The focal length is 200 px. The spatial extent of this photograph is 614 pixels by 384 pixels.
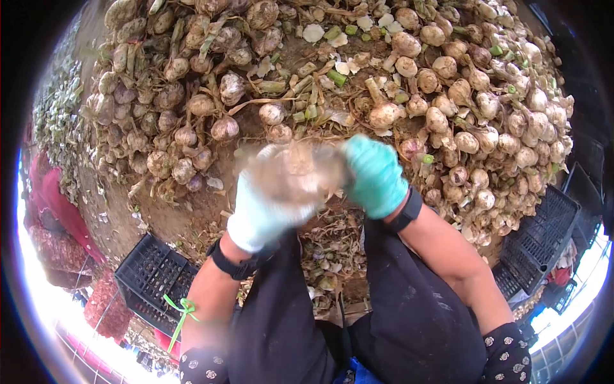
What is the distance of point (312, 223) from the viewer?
0.457 metres

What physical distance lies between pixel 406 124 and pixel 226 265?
39.9 centimetres

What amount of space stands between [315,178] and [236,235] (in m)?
0.101

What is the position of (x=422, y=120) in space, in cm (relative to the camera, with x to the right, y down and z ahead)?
(22.2, -15.4, 35.8)

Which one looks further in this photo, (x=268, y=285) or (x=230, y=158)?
(x=230, y=158)

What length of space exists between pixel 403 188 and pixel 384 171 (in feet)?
0.175

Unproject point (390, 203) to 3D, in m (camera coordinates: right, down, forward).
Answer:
(0.086, 0.014, 0.223)

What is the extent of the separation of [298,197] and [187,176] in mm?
292

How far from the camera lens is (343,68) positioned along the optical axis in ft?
0.999

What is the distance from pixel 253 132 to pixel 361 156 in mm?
252

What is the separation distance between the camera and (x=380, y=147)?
21.9 centimetres

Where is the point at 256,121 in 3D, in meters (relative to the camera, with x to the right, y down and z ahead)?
(-0.122, -0.140, 0.360)

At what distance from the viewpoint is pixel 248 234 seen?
18.0 cm

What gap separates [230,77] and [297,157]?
0.223m

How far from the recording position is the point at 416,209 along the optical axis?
23.2 centimetres

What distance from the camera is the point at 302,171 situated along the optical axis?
179 millimetres

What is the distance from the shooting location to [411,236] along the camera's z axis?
23.9cm

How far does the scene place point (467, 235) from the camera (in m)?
0.462

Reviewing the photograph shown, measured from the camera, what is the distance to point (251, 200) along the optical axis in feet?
0.570
